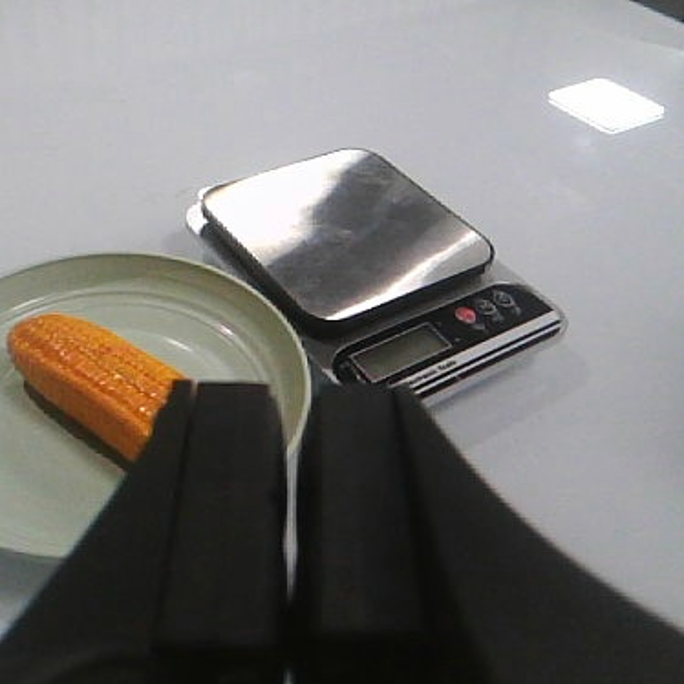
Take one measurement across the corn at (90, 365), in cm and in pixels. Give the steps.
Real size ≈ 4.3 cm
Opposite edges: (63, 411), (111, 331)
Apparent size = sqrt((111 - 63)^2 + (411 - 331)^2) = 93 px
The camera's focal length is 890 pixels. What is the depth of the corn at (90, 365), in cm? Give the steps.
Distance = focal length * real size / apparent size = 890 * 4.3 / 93 = 41.2 cm
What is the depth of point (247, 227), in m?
0.523
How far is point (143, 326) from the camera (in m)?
0.495
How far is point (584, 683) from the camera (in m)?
0.062
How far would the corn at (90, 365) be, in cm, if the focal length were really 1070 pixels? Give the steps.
Distance = focal length * real size / apparent size = 1070 * 4.3 / 93 = 49.5 cm
